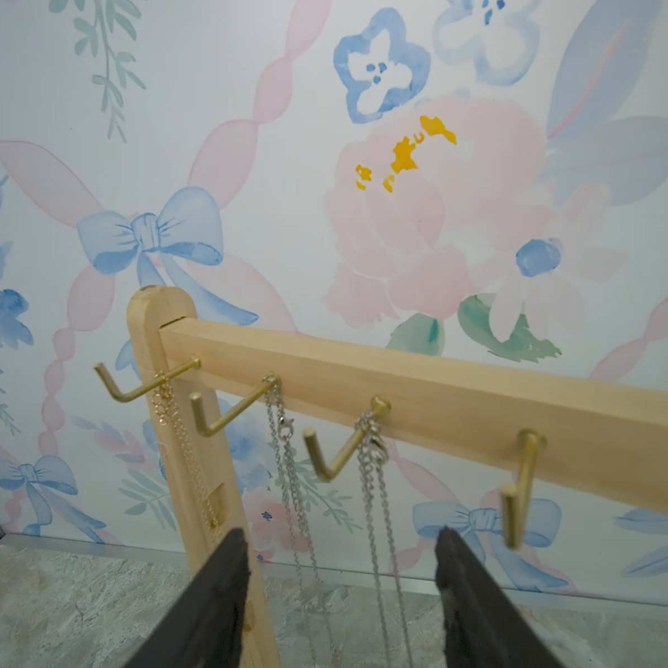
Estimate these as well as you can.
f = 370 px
Operator: Which of the gripper's sides, left or right, faces away from the post at 161,304 from the wrist camera's view?
Robot: right
Operator: Facing the camera, which way do I nudge the gold hook at 379,404 so it gets nearer the post at 161,304, my left or right?
Robot: right
